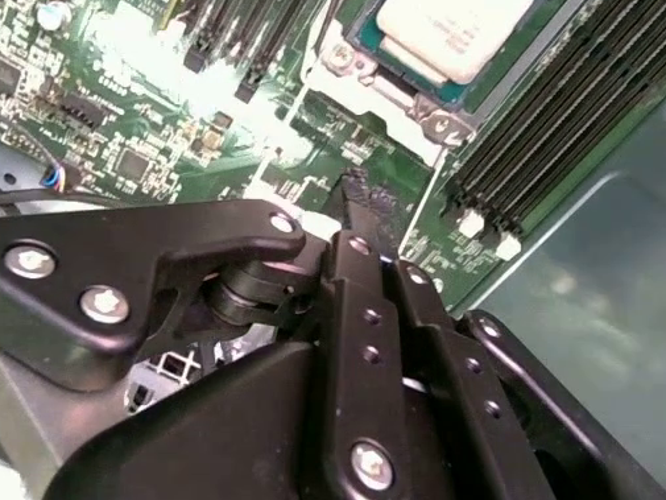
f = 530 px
The camera sees the cpu seen at (460, 3) at a depth of 18 cm.
The distance of the point at (99, 344) from the cpu seen at (460, 3) is about 17 cm.
From where the picture was taken, the point at (32, 288) is about 6 cm away.
Looking at the point at (604, 52) and the point at (297, 457), what sits nearer the lens is the point at (297, 457).
The range from the camera to the point at (99, 344) is 6 cm.
The point at (612, 106) appears at a camera distance of 20 cm.
A string stretched from the point at (32, 288) to the point at (604, 52) would measure 20 cm.
